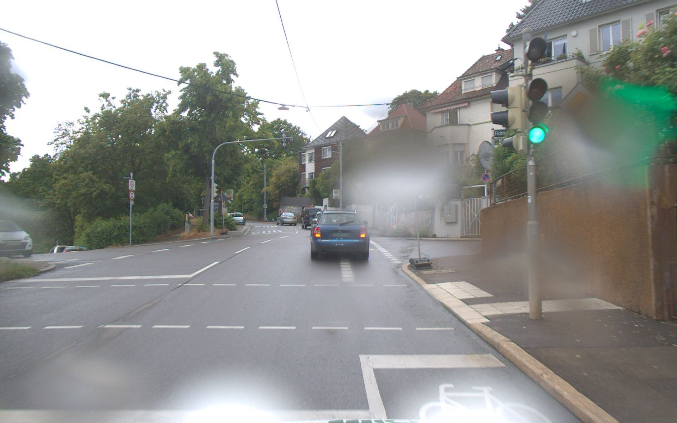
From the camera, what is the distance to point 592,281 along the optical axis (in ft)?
30.1

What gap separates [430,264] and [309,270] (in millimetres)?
2972

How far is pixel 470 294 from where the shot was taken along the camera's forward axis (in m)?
9.56

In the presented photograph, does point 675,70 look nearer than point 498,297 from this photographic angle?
Yes

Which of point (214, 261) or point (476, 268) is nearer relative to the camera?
point (476, 268)

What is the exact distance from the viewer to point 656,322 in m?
7.01

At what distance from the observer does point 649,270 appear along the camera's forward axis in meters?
7.54

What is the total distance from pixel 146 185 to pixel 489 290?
35.1 meters

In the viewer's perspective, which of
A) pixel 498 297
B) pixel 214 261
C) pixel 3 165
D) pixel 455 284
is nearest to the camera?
pixel 498 297

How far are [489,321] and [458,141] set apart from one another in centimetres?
4218

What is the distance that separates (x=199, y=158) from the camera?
124ft

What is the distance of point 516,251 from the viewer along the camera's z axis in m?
12.9

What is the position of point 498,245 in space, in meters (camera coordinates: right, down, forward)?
(3.89, 0.90, 14.34)

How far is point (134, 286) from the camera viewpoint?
36.4ft

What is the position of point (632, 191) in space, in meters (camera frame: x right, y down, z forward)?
(3.95, -0.22, 7.81)

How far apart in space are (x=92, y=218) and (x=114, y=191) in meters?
5.42

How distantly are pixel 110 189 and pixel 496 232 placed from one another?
96.3ft

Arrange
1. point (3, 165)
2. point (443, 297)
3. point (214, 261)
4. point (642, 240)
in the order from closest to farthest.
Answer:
point (642, 240), point (443, 297), point (3, 165), point (214, 261)

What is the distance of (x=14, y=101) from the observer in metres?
13.5

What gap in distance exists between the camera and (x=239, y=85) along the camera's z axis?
46673mm

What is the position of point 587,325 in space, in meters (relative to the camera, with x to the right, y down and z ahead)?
(2.94, 1.35, 6.88)

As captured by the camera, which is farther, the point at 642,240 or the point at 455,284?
the point at 455,284

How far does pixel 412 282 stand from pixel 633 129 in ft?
16.4
